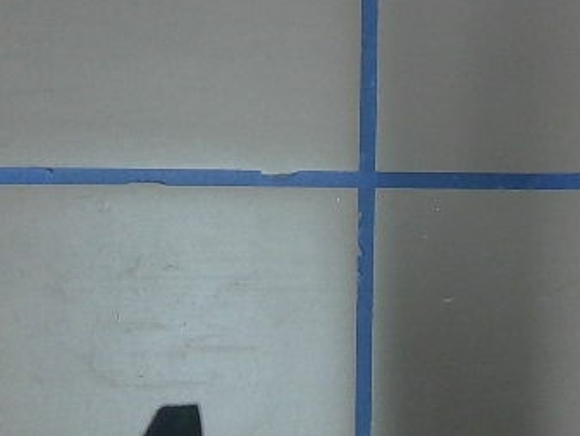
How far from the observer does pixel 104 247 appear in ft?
1.638

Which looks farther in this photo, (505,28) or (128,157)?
(128,157)

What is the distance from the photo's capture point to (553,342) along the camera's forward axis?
18.88 inches

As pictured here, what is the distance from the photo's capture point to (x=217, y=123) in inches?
19.06

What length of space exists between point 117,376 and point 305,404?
11.6cm

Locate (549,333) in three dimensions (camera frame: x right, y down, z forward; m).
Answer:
(0.159, 0.071, 0.479)

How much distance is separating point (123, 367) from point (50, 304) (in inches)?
2.28

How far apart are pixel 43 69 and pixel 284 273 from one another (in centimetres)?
18.4

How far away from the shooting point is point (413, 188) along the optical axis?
477 millimetres

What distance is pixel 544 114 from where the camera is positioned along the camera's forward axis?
1.526 feet

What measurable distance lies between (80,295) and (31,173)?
0.256 feet

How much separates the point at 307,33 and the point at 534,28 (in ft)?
0.437

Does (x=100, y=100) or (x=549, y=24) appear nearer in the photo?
(x=549, y=24)

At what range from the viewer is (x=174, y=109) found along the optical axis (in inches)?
19.12

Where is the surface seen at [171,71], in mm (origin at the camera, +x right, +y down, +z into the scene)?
(-69, -86, 483)

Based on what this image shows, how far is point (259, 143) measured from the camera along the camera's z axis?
48.3 centimetres

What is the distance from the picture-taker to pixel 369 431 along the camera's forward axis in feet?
1.630

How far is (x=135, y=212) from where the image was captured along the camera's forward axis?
0.495 m

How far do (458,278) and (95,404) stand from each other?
0.236 meters

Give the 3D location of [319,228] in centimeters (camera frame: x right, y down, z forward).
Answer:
(1.8, 0.6, 48.5)
